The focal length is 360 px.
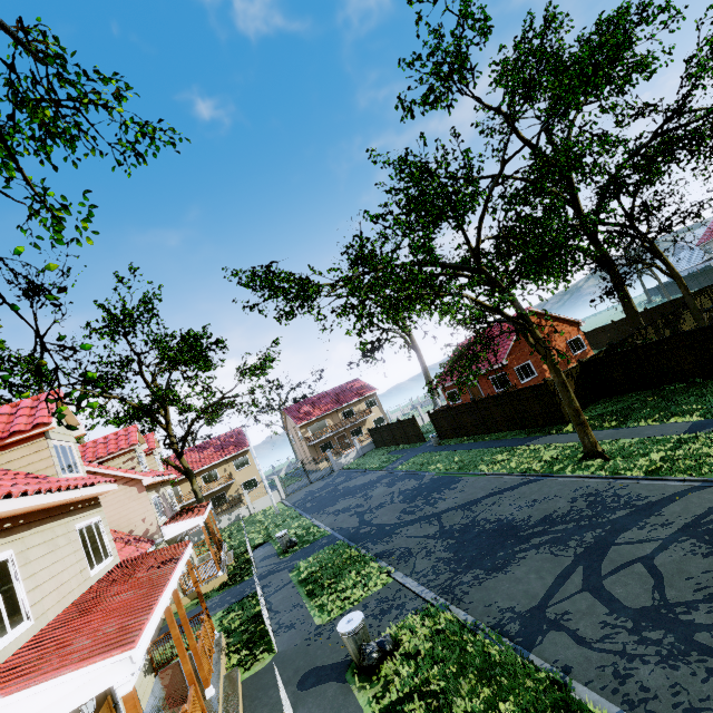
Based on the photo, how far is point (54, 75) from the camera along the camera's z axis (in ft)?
36.5

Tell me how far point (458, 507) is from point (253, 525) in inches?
852

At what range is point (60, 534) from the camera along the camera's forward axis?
8.56 meters

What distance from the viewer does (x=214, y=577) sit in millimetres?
18250

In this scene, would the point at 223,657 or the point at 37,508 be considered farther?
the point at 223,657

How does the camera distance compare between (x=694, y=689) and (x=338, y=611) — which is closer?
(x=694, y=689)

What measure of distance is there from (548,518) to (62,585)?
41.6 feet

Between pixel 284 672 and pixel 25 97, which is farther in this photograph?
pixel 25 97

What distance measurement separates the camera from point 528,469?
49.8 ft

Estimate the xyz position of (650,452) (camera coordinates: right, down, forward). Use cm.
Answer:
(963, 316, 1170)

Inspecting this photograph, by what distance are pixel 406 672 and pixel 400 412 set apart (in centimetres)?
6992

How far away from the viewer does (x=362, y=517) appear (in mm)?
19188

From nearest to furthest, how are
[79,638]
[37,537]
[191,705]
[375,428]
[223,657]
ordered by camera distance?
[79,638]
[191,705]
[37,537]
[223,657]
[375,428]

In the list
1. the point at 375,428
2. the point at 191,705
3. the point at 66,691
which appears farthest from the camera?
the point at 375,428

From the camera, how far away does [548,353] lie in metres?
13.9

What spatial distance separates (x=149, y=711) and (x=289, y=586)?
18.8ft

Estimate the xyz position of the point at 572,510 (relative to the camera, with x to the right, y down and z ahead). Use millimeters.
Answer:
(6463, 4626, 10688)

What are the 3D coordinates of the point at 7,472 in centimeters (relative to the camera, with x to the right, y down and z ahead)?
(-847, 282, 864)

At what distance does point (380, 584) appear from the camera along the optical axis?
11.5 meters

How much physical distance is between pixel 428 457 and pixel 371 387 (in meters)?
30.6

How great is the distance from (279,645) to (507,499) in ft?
29.6

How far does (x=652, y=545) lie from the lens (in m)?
7.89

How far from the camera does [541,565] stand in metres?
8.88
